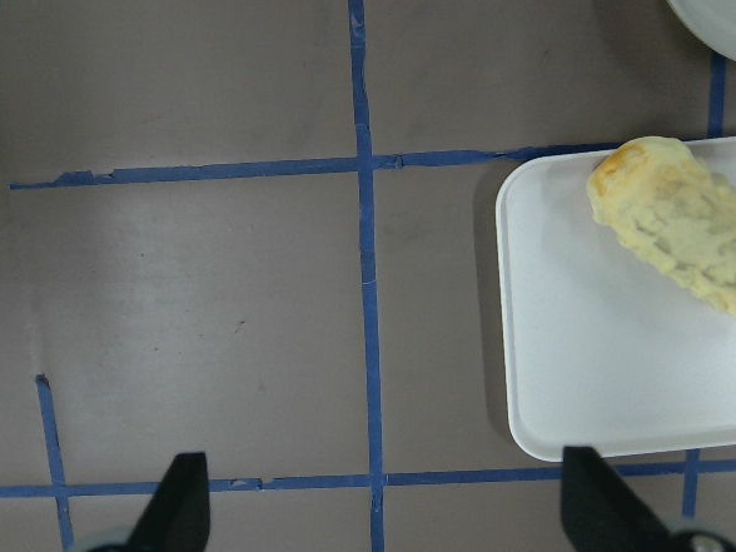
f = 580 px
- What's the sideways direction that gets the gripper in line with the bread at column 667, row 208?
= right
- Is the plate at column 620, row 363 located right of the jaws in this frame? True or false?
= True.
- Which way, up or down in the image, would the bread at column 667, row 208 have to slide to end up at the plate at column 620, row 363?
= down
